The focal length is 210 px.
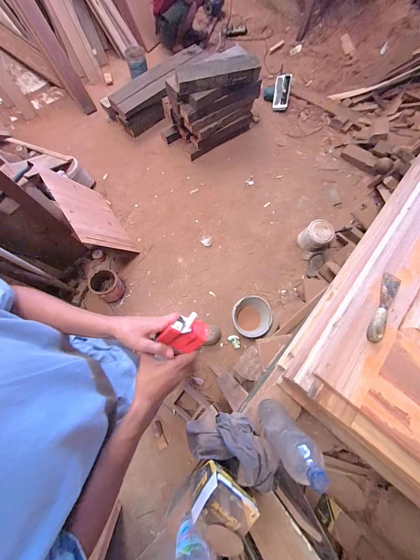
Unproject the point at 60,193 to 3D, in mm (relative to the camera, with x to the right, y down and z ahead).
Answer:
(-888, -514, 1232)

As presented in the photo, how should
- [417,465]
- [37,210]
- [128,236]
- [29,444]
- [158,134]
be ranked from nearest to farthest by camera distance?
[29,444]
[417,465]
[37,210]
[128,236]
[158,134]

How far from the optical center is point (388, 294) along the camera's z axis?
526 millimetres

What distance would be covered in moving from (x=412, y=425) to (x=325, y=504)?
3.126 ft

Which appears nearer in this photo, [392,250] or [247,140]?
[392,250]

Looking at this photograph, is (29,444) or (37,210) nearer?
(29,444)

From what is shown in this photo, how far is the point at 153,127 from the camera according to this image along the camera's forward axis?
183.7 cm

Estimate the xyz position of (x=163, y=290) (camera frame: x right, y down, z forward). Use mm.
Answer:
(-345, 76, 1582)

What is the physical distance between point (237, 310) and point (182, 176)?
4.032ft

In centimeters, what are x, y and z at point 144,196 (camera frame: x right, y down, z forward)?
(-55.6, -70.8, 176.5)

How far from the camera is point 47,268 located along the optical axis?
50.88 inches

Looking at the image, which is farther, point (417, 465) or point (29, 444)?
point (417, 465)

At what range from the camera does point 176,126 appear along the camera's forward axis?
68.59 inches

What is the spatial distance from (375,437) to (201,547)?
47.8 cm

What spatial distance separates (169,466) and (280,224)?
1822 mm

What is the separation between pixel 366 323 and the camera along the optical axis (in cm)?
50.1

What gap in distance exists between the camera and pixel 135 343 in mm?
376

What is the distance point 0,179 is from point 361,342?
1.413 metres

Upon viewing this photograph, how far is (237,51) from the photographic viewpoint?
1.491 metres

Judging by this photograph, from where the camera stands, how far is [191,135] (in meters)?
1.761

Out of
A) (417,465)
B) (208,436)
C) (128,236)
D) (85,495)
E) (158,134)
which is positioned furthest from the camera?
(158,134)

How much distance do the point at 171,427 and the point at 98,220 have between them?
1406 mm

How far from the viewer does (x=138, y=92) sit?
5.564 feet
